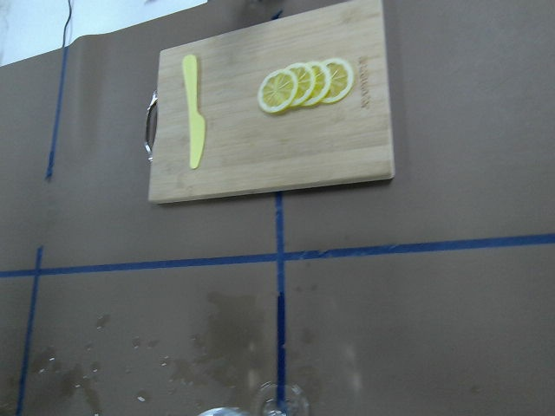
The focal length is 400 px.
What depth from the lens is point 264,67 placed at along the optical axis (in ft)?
1.773

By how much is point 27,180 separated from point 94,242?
0.642 ft

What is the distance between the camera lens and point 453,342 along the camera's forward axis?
1.341 feet

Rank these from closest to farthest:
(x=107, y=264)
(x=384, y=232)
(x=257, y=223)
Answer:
1. (x=384, y=232)
2. (x=257, y=223)
3. (x=107, y=264)

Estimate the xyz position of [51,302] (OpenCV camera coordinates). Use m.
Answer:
(-0.340, 0.143, 0.599)

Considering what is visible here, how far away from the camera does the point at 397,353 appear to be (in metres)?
0.424

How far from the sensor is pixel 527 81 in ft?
1.440

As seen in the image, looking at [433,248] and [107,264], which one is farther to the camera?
[107,264]

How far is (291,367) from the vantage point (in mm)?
458

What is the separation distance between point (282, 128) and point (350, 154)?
0.097 meters

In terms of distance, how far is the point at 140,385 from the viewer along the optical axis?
1.701 feet

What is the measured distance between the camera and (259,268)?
0.498 metres

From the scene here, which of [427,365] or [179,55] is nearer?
[427,365]

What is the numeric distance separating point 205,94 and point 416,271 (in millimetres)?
363

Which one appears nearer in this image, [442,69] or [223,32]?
[442,69]

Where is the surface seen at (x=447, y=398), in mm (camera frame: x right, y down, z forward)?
(169, 191, 399)

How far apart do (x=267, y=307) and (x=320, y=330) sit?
70 mm

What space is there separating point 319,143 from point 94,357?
0.421m

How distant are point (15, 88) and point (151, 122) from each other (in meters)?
0.337

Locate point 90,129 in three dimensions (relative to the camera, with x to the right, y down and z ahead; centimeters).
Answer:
(-30.5, -12.5, 65.0)

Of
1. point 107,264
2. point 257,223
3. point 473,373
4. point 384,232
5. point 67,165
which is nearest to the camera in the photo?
point 473,373

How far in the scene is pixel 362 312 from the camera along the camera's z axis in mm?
445

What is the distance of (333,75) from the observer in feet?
1.627
